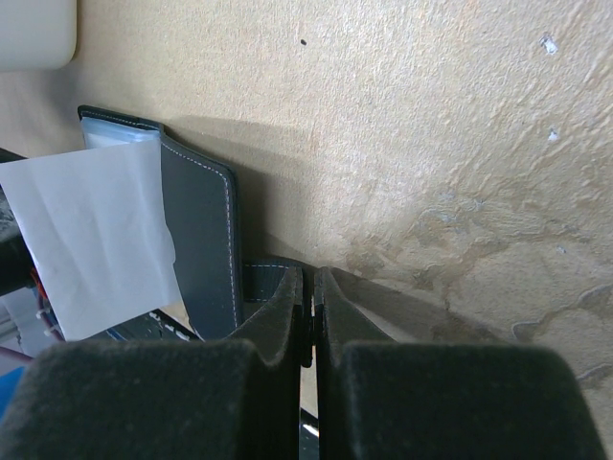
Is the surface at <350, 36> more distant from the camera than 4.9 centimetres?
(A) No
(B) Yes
B

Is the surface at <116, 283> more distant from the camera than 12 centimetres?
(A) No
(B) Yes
B

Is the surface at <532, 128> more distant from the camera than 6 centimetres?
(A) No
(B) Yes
B

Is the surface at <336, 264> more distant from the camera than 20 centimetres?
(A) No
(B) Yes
A

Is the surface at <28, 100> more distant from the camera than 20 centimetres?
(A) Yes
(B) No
A

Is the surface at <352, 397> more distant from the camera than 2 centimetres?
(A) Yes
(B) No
A

